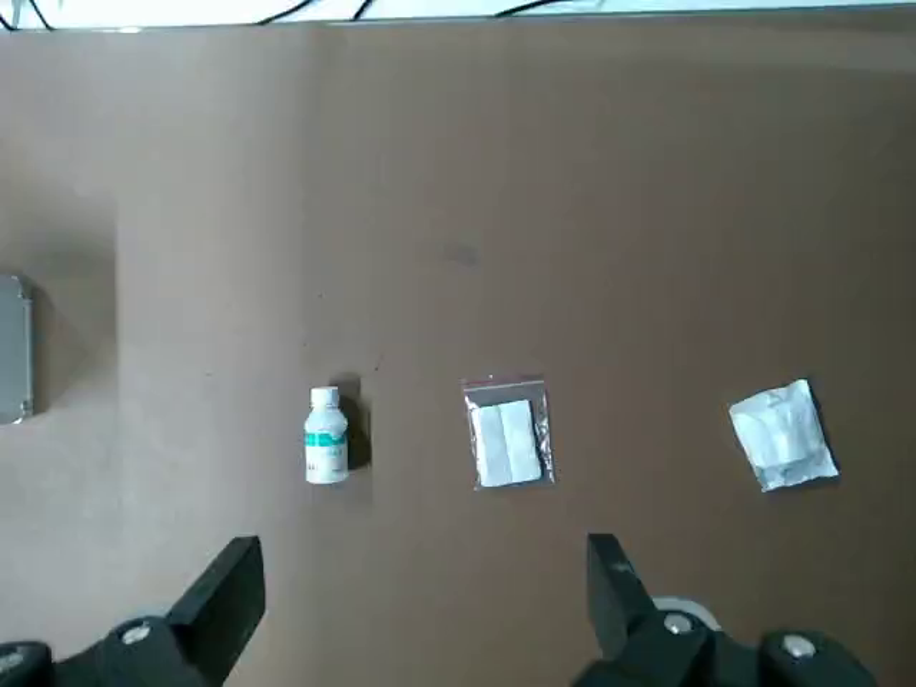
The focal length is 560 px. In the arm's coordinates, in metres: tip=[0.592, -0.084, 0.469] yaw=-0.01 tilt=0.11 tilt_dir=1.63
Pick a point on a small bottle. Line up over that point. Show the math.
Small bottle: pixel (325, 422)
Where the gripper would land: (457, 392)
Offset right in the image ~ -0.139 m
Offset up in the image ~ -0.026 m
Image right, in the arm's axes = (cos(yaw), sin(yaw)) = (cos(-0.01), sin(-0.01)) = (1.000, -0.010)
Image up, in the arm's axes = (-sin(yaw), cos(yaw)) = (0.010, 1.000)
Move = offset right * image right + offset up * image up = -0.139 * (1.000, -0.010) + (-0.026) * (0.010, 1.000) = (-0.139, -0.025) m
Target = tip + move = (0.592, -0.084) + (-0.139, -0.025) = (0.453, -0.109) m
Length of the move = sqrt((-0.139)**2 + (-0.025)**2) = 0.141 m
Lined up before moving (within 0.02 m)? 0.141 >= 0.02, so no
